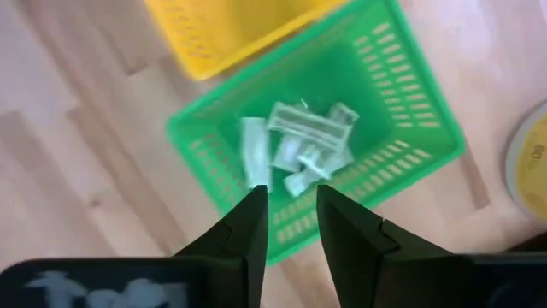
* **wrist-cam fingertip alignment to the yellow bin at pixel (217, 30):** left 2.0 in, up 2.7 in
* **the yellow bin distance along gripper axis:** 5.1 in
